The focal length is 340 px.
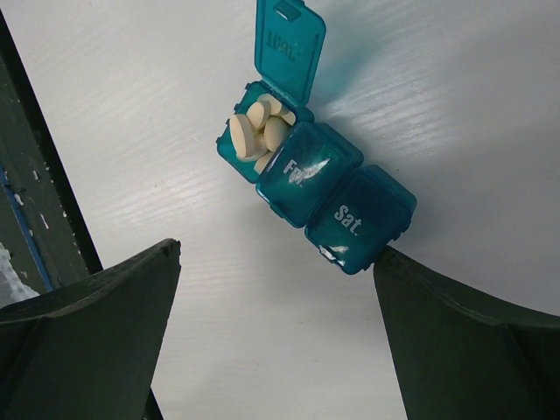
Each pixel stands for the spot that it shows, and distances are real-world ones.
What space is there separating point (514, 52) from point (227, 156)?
118 millimetres

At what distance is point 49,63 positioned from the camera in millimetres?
224

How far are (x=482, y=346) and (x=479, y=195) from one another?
0.274 feet

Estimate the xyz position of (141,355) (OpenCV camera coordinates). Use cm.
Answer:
(-4.6, 4.8, 11.1)

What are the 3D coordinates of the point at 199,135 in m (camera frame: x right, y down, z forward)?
(-0.044, -0.040, 0.186)

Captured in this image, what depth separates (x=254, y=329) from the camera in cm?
20.6

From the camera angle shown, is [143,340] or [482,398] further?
[143,340]

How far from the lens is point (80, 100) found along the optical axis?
22.1cm

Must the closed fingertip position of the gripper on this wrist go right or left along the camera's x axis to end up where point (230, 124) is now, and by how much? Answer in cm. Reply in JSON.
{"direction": "left", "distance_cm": 1.9}

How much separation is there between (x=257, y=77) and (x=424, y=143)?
82 millimetres

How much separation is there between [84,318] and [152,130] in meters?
0.144

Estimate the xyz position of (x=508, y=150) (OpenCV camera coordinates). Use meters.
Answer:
(0.085, -0.022, 0.127)

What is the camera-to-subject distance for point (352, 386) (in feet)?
0.608

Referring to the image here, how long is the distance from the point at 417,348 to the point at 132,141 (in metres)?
0.190

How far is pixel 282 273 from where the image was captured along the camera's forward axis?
186mm

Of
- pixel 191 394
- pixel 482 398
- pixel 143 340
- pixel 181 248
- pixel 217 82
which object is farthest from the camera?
pixel 191 394

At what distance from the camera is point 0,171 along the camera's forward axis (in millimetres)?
281

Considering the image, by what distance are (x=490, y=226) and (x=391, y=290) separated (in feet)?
0.165

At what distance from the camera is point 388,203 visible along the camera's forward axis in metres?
0.129

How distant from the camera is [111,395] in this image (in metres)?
0.092

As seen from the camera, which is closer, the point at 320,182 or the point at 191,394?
the point at 320,182

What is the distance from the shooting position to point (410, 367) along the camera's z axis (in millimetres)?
106

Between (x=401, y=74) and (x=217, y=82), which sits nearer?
(x=401, y=74)

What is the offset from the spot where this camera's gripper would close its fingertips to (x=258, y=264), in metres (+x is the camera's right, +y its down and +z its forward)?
(-0.010, 0.013, 0.042)

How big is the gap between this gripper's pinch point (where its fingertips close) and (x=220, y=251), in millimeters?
62

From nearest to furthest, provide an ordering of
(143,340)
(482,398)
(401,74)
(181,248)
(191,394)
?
(482,398), (143,340), (401,74), (181,248), (191,394)

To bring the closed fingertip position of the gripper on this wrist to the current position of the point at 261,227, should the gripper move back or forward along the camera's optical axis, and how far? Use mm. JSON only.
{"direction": "forward", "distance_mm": 35}
